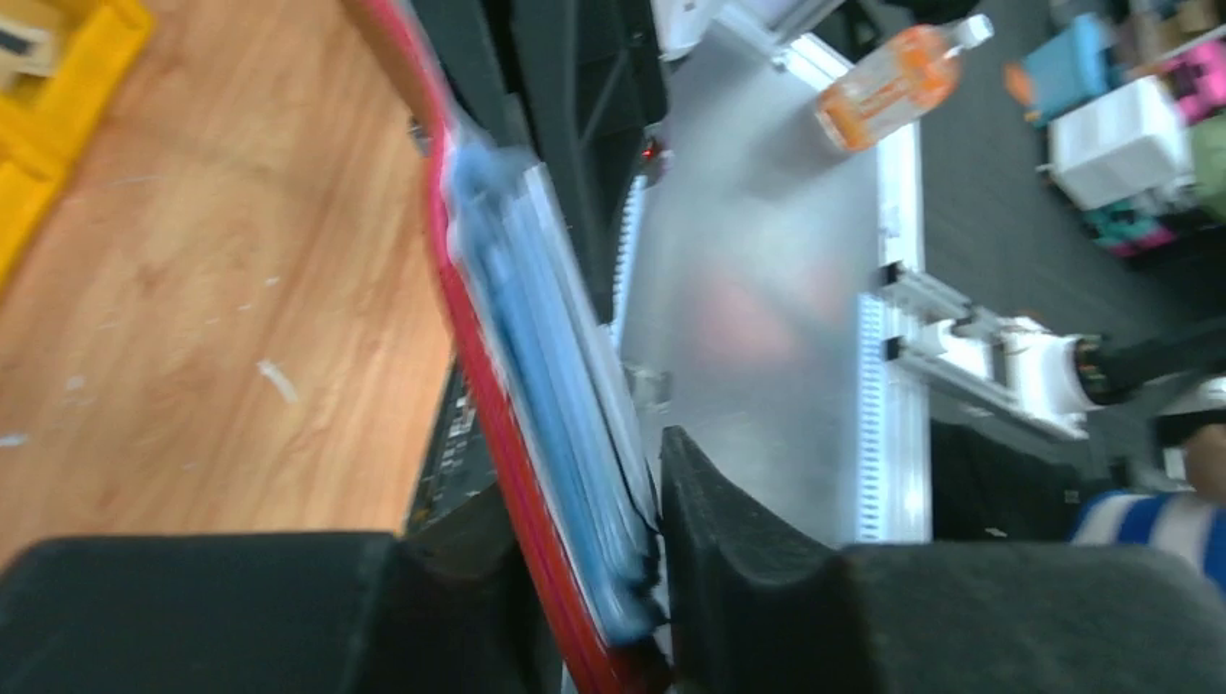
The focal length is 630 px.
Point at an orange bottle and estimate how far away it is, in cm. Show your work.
Position in the image: (899, 83)
Opposite edges: (885, 44), (931, 109)
Size in pixels = sqrt((931 - 885)^2 + (109 - 44)^2) = 80 px
Physical size ≈ 9.6 cm
Depth = focal length * physical size / size in pixels = 630 * 9.6 / 80 = 75.6 cm
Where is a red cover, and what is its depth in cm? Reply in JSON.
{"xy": [615, 661], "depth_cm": 7.9}
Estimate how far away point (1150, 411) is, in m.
3.445
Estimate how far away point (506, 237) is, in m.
0.083
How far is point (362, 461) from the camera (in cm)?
43.9
